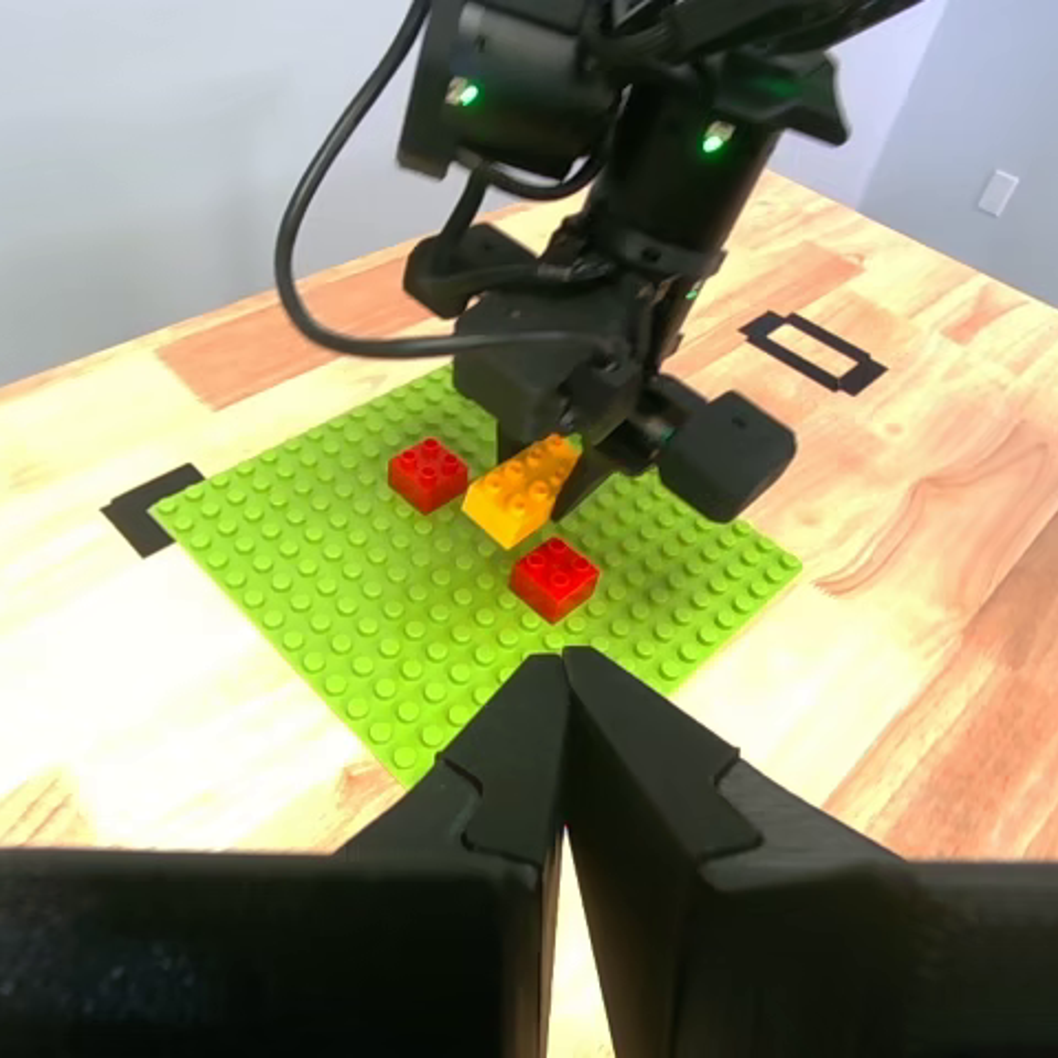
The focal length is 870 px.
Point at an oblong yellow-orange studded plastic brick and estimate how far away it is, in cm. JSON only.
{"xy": [512, 501], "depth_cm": 42.4}
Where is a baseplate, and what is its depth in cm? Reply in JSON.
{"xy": [384, 600], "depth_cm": 43.1}
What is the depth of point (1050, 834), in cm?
38.4
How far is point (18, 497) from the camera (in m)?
0.450
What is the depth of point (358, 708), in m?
0.386
